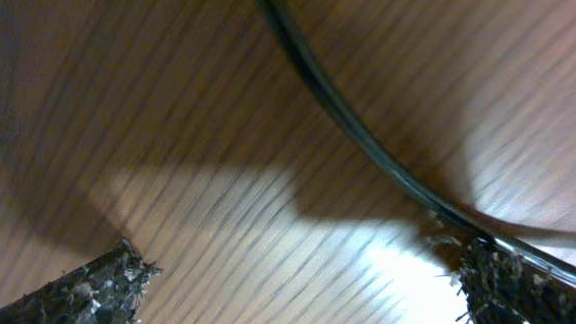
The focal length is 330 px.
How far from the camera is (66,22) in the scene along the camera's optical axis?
72 mm

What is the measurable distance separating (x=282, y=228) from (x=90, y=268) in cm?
4.9

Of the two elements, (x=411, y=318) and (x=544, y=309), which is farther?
(x=411, y=318)

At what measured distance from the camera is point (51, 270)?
10.1 centimetres

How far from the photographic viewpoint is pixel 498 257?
0.293 ft

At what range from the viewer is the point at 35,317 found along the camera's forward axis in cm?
6.5

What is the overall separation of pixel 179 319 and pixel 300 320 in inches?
1.54

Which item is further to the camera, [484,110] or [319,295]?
[319,295]

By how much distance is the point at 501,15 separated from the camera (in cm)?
7.0

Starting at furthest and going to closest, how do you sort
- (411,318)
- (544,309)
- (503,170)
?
(411,318) > (503,170) > (544,309)

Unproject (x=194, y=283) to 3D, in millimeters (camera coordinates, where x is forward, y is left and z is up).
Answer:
(102, 29, -37)

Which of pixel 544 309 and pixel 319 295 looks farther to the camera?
pixel 319 295

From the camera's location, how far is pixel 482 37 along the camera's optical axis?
0.236 ft

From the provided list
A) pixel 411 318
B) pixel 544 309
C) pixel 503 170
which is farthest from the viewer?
pixel 411 318

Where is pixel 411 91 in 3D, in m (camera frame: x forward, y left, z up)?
(0.077, -0.029, 0.017)

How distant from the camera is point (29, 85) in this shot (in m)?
0.08

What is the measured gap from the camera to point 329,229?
93mm

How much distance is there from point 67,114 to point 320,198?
67mm

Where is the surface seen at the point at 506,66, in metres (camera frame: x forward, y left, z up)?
(0.074, -0.050, 0.022)

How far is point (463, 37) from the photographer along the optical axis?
7.2cm

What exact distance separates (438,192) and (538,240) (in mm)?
35
